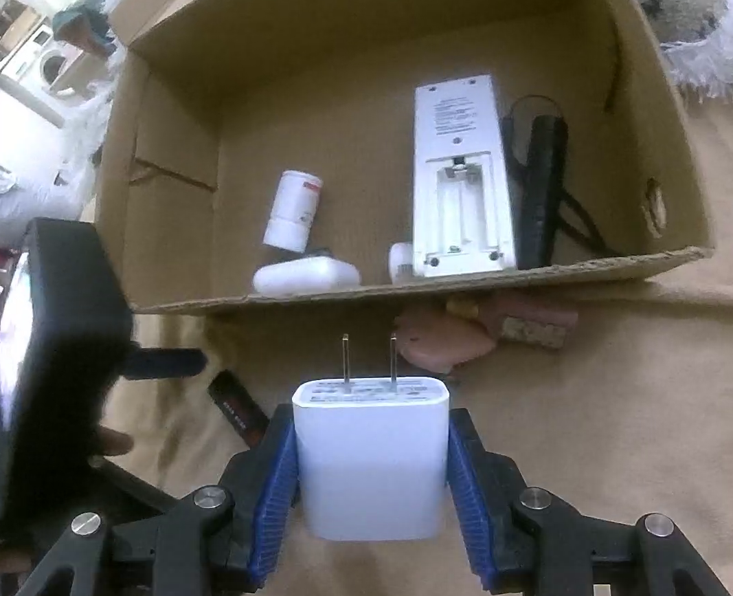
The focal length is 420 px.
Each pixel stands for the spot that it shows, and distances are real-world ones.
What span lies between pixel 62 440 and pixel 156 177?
20.0 cm

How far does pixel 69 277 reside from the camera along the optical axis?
0.106 metres

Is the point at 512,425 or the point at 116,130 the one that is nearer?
the point at 512,425

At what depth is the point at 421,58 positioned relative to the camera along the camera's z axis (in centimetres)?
24.3

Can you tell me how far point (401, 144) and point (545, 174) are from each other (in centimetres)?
9.0

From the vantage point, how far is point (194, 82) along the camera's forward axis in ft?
0.907

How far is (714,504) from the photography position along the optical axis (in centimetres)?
12.1

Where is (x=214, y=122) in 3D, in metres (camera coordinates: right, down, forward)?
(-0.122, -0.141, 0.304)

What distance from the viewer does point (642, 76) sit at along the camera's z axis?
0.120m

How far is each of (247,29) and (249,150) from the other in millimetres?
94

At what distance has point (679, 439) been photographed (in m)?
0.141

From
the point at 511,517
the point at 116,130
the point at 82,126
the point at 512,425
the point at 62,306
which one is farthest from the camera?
the point at 82,126

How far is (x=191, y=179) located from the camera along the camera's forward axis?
0.282 metres

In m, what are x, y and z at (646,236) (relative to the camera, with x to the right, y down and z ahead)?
(0.126, -0.029, 0.160)

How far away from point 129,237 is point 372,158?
0.159 meters

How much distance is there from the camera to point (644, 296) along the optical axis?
0.549 ft

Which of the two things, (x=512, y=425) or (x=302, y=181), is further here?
(x=302, y=181)

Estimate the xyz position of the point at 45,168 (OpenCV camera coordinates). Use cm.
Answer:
(-202.7, -83.9, 201.6)

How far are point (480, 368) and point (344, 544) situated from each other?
0.112m

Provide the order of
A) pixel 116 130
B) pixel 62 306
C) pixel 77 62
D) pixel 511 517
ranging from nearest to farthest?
pixel 511 517 < pixel 62 306 < pixel 116 130 < pixel 77 62

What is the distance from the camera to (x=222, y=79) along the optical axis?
0.912 feet

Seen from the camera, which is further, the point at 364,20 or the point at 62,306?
the point at 364,20
